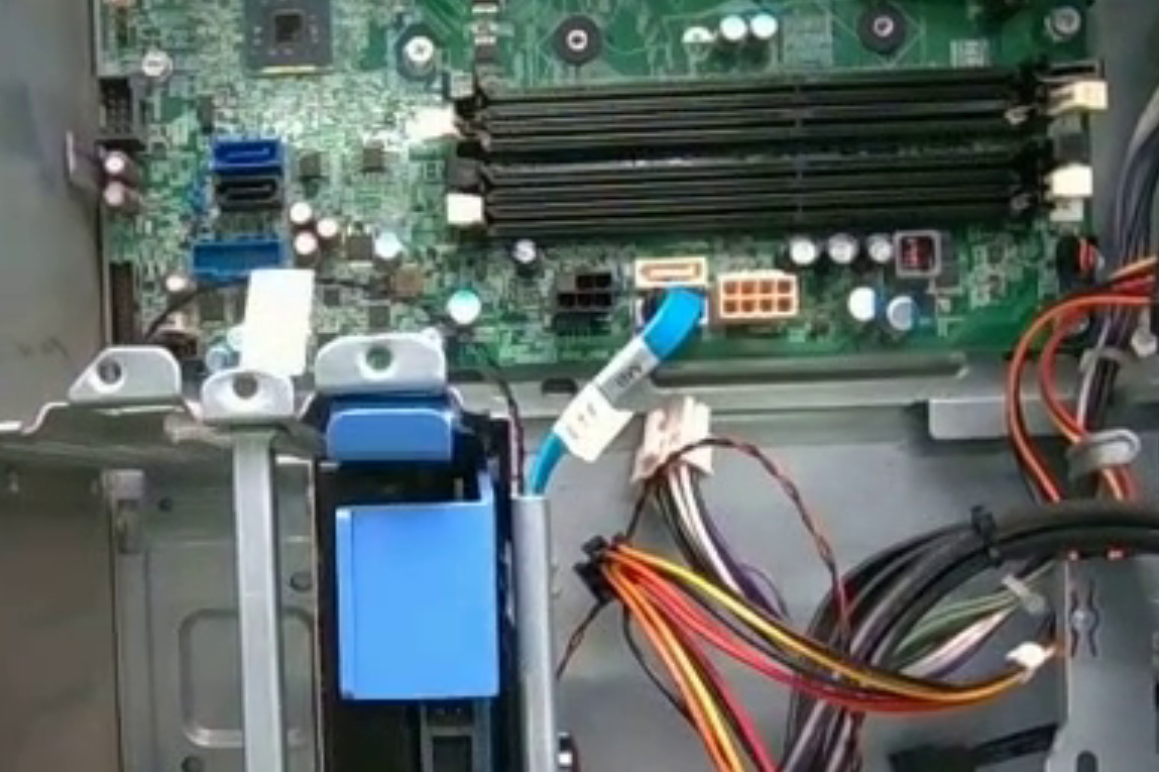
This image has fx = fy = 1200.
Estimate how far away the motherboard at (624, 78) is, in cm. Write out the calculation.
Real size ~ 23.4 cm
Edge pixels: (101, 78), (1078, 78)
Apparent size = 1078 - 101 = 977 px
Distance = focal length * real size / apparent size = 1200 * 23.4 / 977 = 28.7 cm
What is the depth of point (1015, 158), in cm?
28.7
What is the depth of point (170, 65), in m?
0.30
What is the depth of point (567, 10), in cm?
29.7
